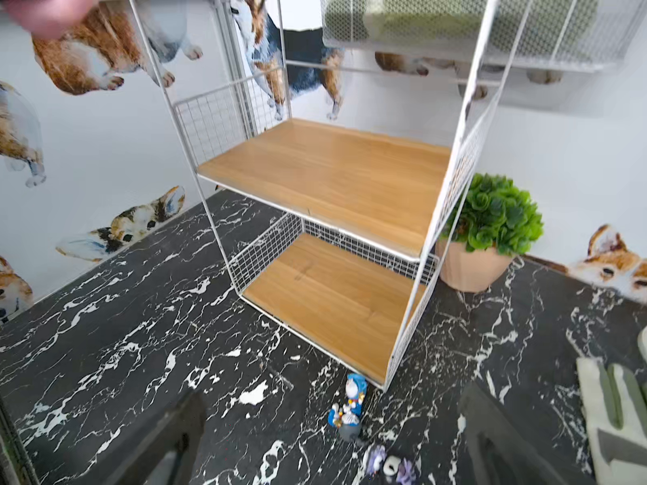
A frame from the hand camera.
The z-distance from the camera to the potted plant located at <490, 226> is 37.0 cm.
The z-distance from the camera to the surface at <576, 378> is 37.3 cm.
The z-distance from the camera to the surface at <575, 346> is 40.3 cm.
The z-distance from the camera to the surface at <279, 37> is 64.1 cm.
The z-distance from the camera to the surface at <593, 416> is 33.6 cm.
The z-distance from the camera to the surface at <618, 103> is 36.8 cm.
